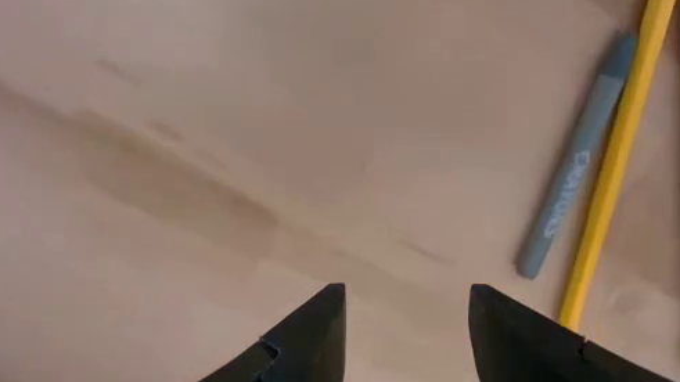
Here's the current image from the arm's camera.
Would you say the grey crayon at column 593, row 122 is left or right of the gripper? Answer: right
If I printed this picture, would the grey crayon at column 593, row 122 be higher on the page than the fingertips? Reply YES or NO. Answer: YES
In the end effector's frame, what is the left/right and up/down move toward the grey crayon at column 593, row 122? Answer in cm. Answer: right by 6.3, up by 3.5
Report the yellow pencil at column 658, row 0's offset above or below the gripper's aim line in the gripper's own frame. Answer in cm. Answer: up by 7.1
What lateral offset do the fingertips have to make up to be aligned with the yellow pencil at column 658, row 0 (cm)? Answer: right by 7.5
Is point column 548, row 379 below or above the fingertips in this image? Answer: below
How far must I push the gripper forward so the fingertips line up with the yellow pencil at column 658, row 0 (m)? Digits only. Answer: 0.052
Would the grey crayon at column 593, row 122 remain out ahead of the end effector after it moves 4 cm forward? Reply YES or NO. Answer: YES
